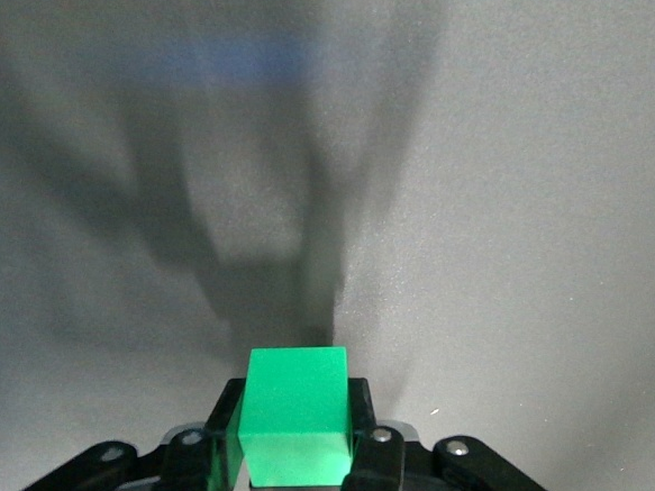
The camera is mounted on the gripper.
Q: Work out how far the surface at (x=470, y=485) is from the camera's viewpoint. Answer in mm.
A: 95 millimetres
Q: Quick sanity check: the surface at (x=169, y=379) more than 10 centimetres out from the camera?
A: Yep
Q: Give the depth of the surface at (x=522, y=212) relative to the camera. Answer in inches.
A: 6.0 inches
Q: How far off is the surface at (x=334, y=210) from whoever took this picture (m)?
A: 0.148 metres
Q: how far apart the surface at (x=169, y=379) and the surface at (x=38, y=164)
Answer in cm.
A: 10.6 centimetres
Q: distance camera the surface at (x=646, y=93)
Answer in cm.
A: 13.0 centimetres
